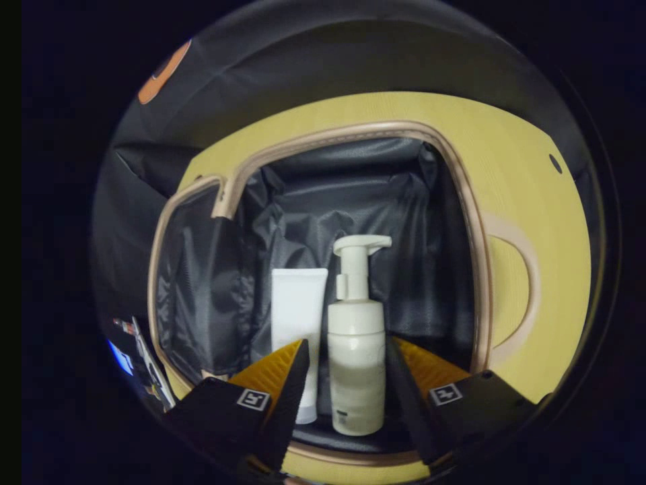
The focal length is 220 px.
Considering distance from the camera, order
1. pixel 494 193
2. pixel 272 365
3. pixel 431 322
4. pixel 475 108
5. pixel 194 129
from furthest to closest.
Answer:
pixel 194 129 > pixel 475 108 > pixel 494 193 > pixel 431 322 > pixel 272 365

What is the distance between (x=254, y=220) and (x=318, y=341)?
164 mm

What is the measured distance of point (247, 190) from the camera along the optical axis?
227 mm

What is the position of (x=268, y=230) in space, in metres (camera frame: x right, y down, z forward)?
(-0.064, -0.017, 0.242)

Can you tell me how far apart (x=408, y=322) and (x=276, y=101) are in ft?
1.52

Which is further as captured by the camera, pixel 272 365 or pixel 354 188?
pixel 354 188

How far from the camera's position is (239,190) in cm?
21.8

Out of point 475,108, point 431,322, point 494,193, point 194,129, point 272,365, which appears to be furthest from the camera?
point 194,129

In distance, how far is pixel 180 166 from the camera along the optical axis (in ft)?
1.20

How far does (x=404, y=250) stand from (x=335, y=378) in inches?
5.62

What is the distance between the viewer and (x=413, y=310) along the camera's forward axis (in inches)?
6.77

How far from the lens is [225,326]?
0.575 feet

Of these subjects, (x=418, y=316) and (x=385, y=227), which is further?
(x=385, y=227)

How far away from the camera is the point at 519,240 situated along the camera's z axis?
0.17 m

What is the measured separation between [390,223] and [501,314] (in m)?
0.17

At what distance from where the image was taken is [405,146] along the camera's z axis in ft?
0.60

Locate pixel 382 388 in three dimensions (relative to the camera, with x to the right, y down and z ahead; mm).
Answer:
(39, 118, 112)

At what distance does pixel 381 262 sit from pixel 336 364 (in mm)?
114

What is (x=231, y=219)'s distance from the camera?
0.21 meters

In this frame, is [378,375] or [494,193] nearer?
[378,375]

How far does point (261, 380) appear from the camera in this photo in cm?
8.2

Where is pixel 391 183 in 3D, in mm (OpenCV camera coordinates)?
(74, -75, 218)

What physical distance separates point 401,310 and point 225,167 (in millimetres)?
384
